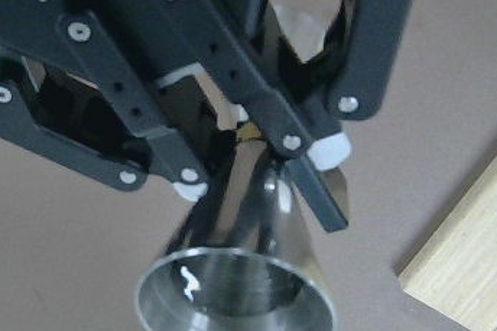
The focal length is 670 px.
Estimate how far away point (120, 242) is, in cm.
47.0
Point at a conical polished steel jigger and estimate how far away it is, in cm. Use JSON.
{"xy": [233, 288], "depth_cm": 18.8}
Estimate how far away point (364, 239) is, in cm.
43.6
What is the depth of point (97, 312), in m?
0.492
